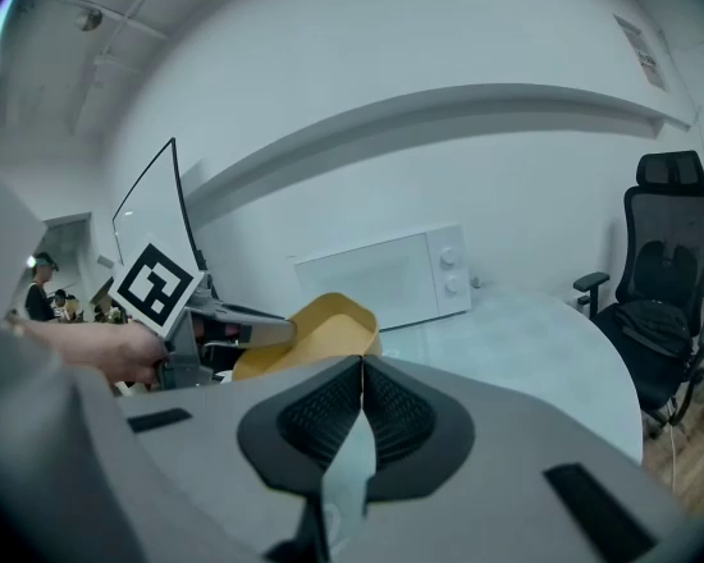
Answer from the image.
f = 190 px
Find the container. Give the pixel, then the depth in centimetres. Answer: (324, 325), 27 cm
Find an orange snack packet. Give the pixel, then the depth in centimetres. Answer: I can't see the orange snack packet here.
